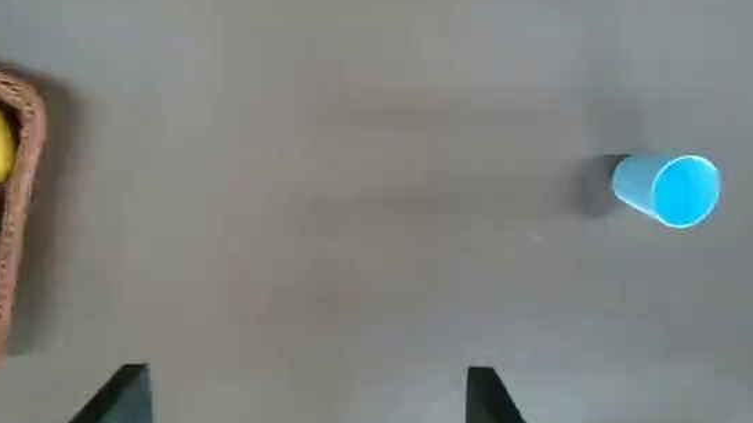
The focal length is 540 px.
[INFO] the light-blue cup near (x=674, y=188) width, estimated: 7 cm.
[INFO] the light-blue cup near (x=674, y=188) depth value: 56 cm.
